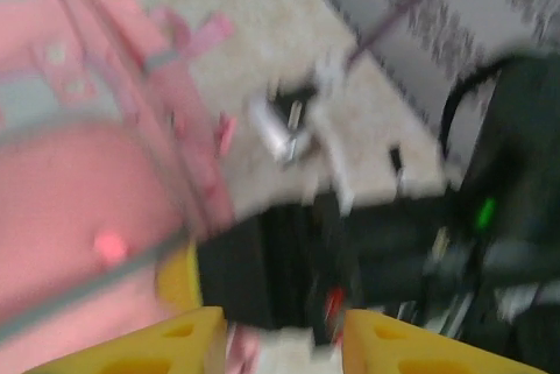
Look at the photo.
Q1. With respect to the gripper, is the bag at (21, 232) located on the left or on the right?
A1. left

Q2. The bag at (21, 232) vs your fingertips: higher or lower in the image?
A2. higher

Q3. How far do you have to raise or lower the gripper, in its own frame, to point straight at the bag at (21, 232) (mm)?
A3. down by 72

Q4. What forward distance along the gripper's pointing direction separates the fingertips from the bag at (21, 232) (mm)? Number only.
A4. 139

